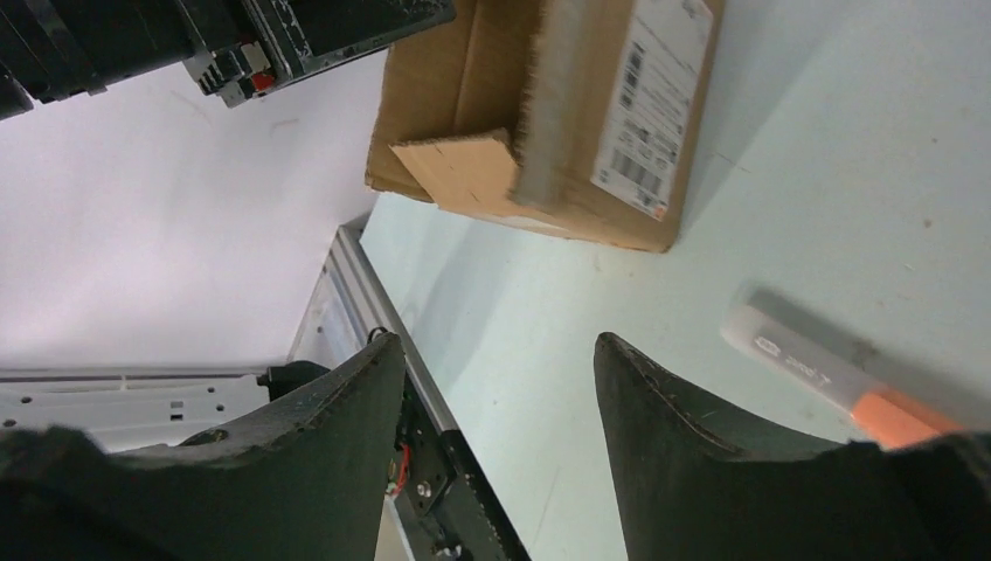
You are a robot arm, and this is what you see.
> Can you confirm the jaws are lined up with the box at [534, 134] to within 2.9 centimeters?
yes
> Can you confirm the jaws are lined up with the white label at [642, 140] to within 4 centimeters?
no
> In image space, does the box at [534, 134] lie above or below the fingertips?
Above.
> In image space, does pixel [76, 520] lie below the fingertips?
Yes.
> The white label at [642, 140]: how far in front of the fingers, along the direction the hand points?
About 147 millimeters.
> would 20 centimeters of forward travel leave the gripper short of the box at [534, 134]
no
